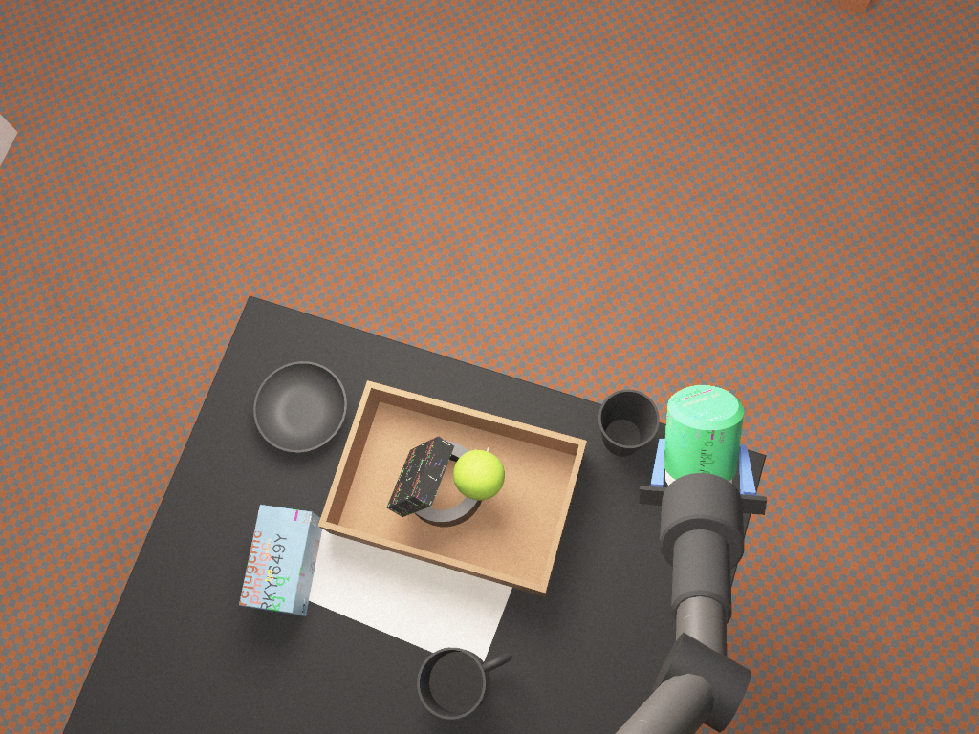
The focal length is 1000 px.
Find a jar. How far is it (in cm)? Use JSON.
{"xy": [703, 433], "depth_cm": 97.1}
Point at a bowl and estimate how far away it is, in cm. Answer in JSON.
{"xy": [299, 406], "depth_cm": 139.7}
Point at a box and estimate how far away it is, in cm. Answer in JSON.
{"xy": [281, 560], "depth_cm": 126.3}
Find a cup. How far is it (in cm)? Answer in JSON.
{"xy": [627, 421], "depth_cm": 136.9}
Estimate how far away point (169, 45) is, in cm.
230.3
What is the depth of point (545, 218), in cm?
213.2
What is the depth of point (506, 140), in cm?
219.0
